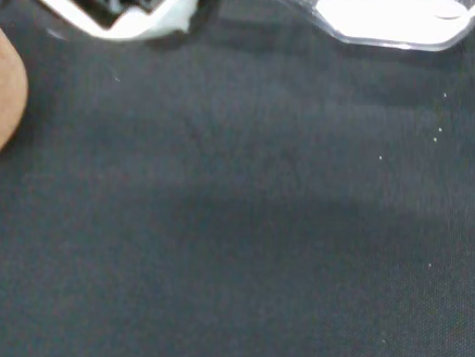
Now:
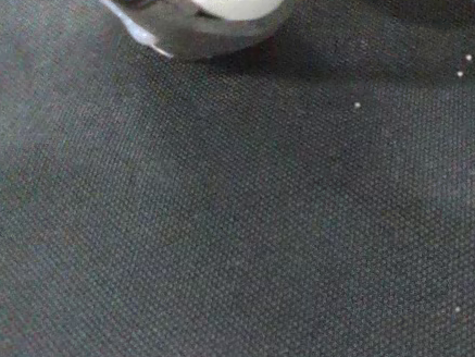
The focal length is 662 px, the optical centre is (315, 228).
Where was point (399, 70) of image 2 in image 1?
[402, 135]
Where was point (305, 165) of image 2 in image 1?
[354, 191]
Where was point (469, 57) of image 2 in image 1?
[440, 128]
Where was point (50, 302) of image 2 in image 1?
[231, 263]
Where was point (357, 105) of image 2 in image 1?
[379, 156]
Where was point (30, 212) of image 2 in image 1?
[213, 217]
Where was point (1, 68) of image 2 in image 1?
[179, 133]
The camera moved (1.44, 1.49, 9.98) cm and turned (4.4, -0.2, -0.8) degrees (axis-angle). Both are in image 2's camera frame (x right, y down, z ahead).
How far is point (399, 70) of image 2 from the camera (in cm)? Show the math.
Match in image 1: (402, 135)
Lens distortion: small
With the camera's turn undone = (402, 135) rotated by (-4.4, 0.2, 0.8) degrees = (405, 188)
Disparity in y = 188 − 70 = 118 px
Pixels from centre = 188 − 228 = -40 px
Depth = (focal length × move down − pixels from centre × move ahead) / disparity = (662 × 1.49 − (-40) × 9.98) / 118 = (986.38 − (-399.2)) / 118 = 1385.58 / 118 = 11.7 cm
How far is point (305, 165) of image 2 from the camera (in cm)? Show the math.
Match in image 1: (354, 191)
Lens distortion: small
With the camera's turn undone = (354, 191) rotated by (-4.4, 0.2, 0.8) degrees = (356, 242)
Disparity in y = 242 − 165 = 77 px
Pixels from centre = 242 − 228 = 14 px
Depth = (focal length × move down − pixels from centre × move ahead) / disparity = (662 × 1.49 − 14 × 9.98) / 77 = (986.38 − 139.72) / 77 = 846.66 / 77 = 11.0 cm
